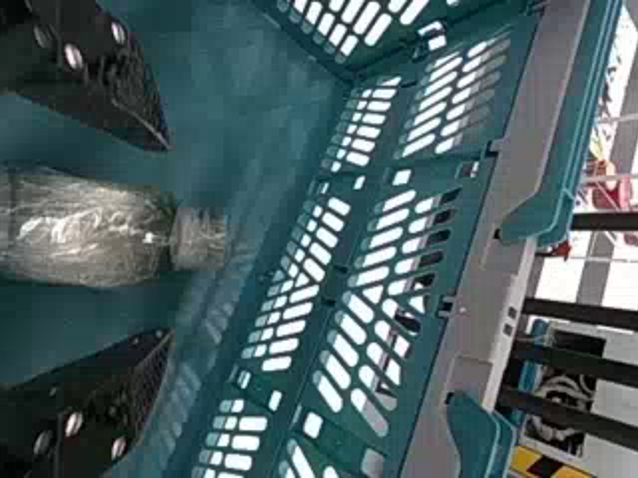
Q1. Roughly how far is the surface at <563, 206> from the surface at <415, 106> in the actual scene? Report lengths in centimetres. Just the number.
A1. 14.6

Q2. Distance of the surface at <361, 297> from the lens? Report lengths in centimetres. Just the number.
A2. 27.4

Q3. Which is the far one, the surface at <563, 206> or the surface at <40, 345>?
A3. surface at <40, 345>

